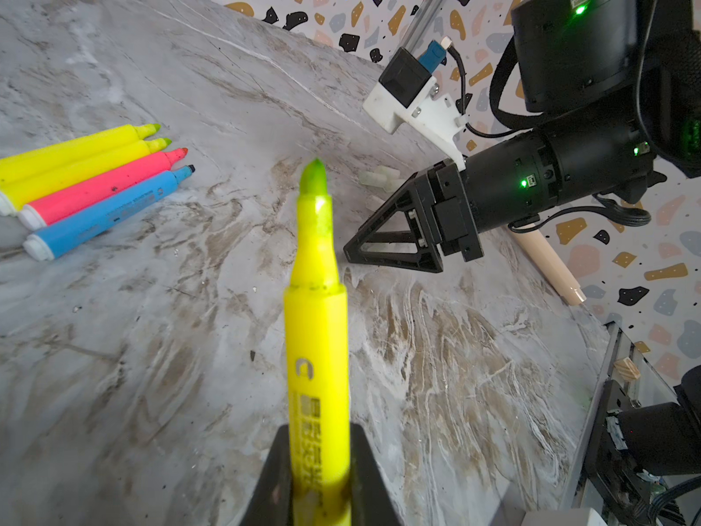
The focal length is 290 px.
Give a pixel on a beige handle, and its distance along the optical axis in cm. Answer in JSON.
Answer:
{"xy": [547, 264], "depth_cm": 53.0}

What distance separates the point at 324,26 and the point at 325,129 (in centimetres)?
34.8

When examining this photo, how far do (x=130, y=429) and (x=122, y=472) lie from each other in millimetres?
17

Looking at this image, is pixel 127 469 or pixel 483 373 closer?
pixel 127 469

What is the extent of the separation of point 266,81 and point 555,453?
51.8cm

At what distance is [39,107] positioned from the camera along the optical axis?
199 millimetres

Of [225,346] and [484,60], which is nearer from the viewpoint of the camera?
[225,346]

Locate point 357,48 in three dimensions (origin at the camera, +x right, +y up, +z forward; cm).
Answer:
(1.2, 45.7, 70.3)

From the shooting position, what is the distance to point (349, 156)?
0.41 m

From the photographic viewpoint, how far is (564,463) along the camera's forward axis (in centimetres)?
30.6

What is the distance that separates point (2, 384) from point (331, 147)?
358mm

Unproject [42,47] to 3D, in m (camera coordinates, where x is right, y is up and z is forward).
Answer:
(-0.251, 0.164, 0.228)

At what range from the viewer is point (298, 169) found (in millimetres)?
328

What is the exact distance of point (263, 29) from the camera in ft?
1.58

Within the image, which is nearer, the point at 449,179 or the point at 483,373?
the point at 449,179

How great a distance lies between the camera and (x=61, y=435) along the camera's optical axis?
12.1 cm

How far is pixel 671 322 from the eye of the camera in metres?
0.57

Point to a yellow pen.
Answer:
(315, 319)

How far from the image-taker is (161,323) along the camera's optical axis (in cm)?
16.9
